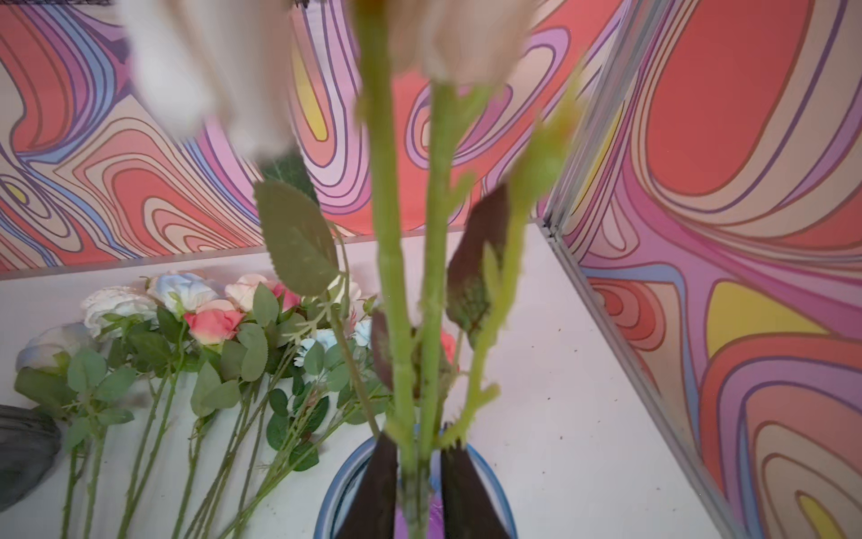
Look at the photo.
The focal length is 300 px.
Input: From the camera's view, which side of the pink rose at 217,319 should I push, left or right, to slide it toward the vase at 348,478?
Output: Left
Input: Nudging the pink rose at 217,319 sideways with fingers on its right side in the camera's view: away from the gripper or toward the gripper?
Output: Away from the gripper
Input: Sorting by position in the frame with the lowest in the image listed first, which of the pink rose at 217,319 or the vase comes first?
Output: The vase
